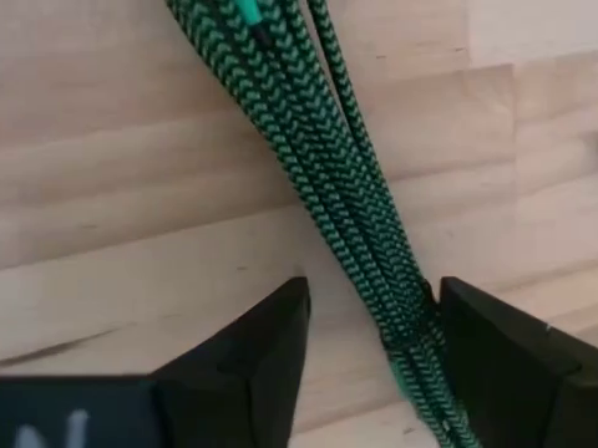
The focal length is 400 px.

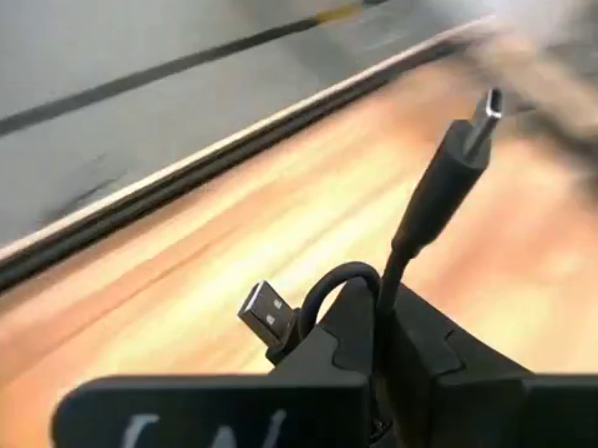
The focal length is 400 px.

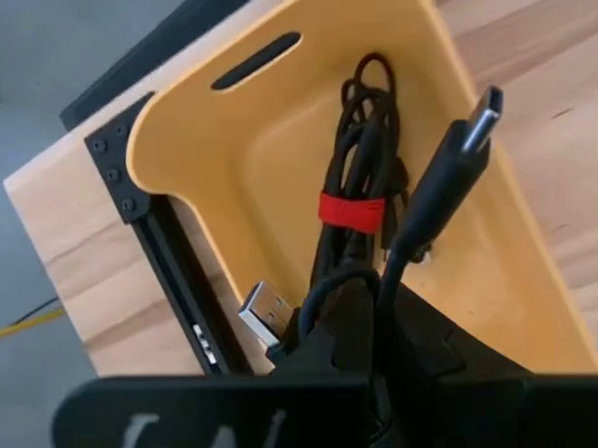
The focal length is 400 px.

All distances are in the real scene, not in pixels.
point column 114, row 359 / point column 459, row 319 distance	0.258 m
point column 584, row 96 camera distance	0.181 m
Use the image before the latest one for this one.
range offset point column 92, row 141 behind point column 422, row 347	1.407 m
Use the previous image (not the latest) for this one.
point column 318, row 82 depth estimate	1.871 m
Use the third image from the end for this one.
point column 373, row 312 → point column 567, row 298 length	0.066 m
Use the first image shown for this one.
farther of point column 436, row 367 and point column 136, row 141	point column 436, row 367
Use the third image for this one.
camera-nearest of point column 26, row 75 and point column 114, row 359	point column 114, row 359
